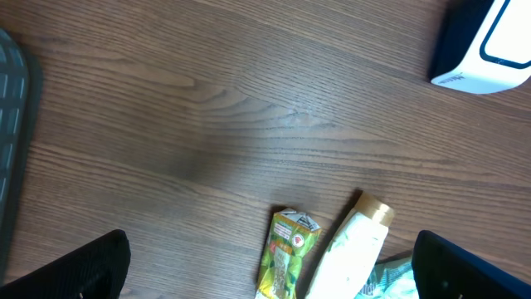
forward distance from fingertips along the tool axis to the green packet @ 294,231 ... 168 millimetres.
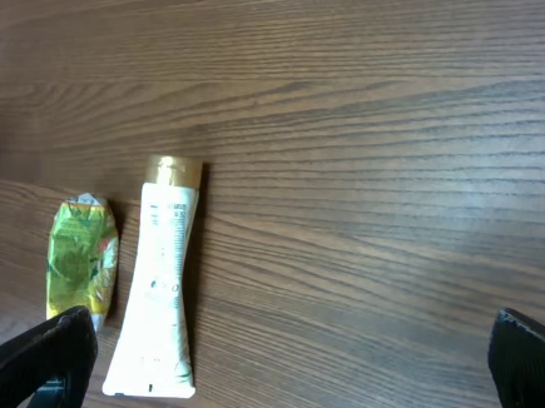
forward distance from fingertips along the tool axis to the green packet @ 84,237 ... 247 millimetres.
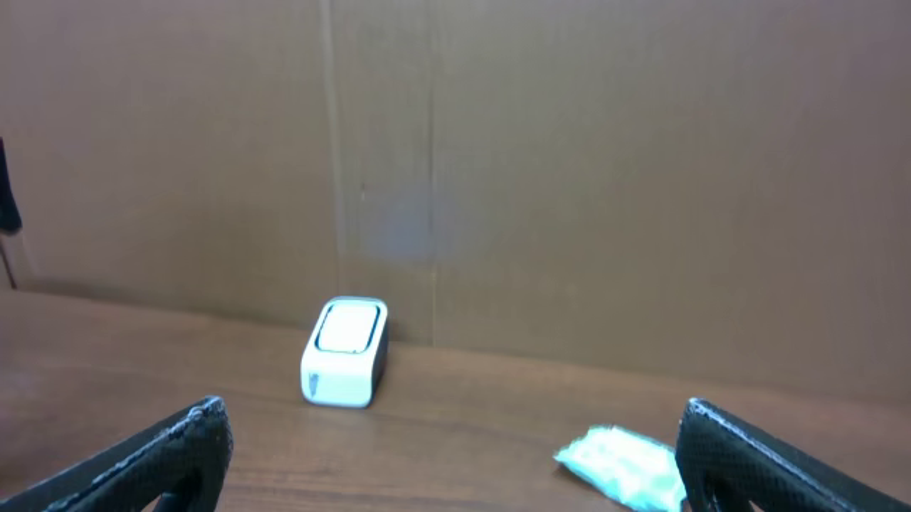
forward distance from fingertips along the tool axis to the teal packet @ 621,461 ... 261 millimetres.
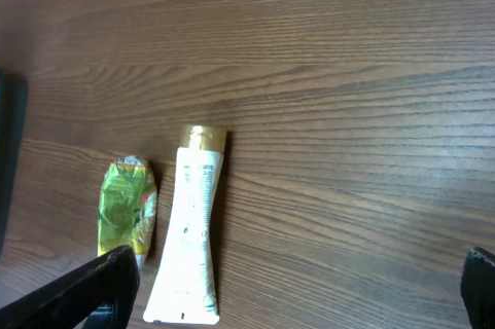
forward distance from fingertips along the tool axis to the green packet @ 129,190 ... 246 millimetres.
